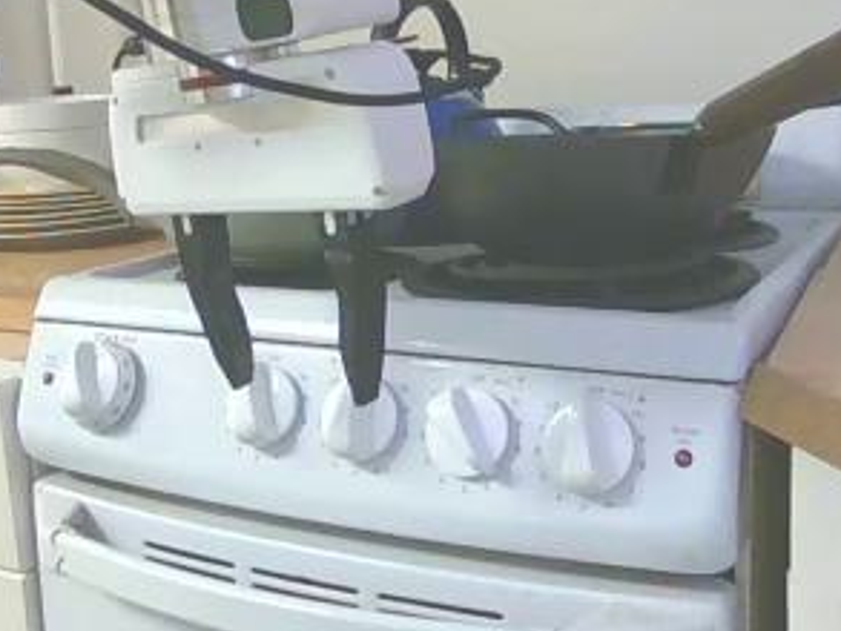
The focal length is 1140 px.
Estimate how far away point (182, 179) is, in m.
0.59
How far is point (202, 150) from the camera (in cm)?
57.2
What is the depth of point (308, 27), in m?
0.49
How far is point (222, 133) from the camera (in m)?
0.56
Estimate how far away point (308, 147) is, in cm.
52.3
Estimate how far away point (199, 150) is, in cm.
57.3
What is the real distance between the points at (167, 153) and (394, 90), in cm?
14.6
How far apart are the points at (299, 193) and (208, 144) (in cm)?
6.4
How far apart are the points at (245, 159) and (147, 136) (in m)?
0.08
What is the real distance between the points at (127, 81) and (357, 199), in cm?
16.3
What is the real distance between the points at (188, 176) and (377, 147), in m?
0.13
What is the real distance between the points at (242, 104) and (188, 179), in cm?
5.9
